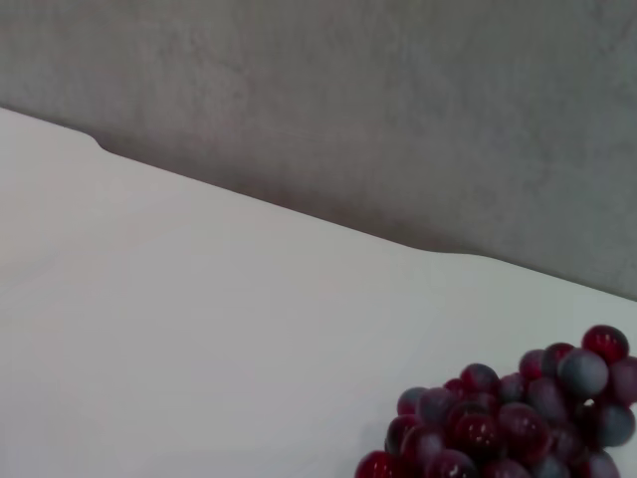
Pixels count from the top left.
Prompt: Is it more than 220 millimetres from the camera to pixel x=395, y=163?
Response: yes

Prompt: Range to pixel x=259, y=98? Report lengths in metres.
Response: 0.527 metres

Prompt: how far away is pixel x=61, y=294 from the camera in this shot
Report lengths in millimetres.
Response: 365 millimetres

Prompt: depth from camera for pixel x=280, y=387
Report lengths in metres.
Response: 0.312 metres

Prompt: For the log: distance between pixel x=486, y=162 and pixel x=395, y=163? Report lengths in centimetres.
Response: 7.3 centimetres

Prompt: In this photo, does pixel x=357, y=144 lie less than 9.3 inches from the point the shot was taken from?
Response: no

